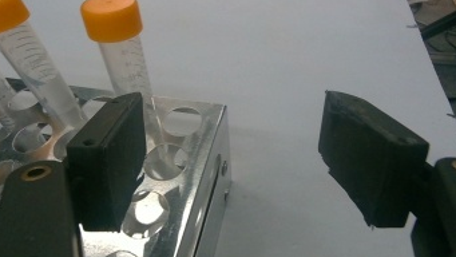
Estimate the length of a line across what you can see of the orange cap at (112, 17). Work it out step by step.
True span ≈ 2.1 cm
Edges: (84, 24), (138, 11)
Apparent span = sqrt((138 - 84)^2 + (24 - 11)^2) = 56 px
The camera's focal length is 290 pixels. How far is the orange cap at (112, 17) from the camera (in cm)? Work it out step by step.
Depth = focal length * true span / apparent span = 290 * 2.1 / 56 = 10.9 cm
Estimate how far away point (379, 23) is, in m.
0.30
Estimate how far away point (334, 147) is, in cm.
9.5
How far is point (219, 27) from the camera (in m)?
0.33
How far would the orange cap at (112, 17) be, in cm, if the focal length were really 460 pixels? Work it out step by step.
Depth = focal length * true span / apparent span = 460 * 2.1 / 56 = 17.2 cm
